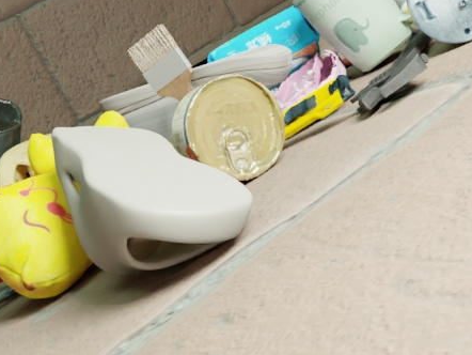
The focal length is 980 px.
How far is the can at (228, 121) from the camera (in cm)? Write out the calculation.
Edges: (172, 128), (285, 128)
Real size across the view ~ 9.2 cm
Size in pixels = 285 - 172 = 113 px
Distance = focal length * real size / size in pixels = 980 * 9.2 / 113 = 79.8 cm
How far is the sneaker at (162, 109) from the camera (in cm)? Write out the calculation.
Edges: (102, 110), (285, 47)
Real size across the view ~ 18.8 cm
Size in pixels = sqrt((285 - 102)**2 + (110 - 47)**2) = 194 px
Distance = focal length * real size / size in pixels = 980 * 18.8 / 194 = 95.0 cm
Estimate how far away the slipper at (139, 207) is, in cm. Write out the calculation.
Edges: (66, 200), (252, 200)
Real size across the view ~ 13.4 cm
Size in pixels = 252 - 66 = 186 px
Distance = focal length * real size / size in pixels = 980 * 13.4 / 186 = 70.6 cm
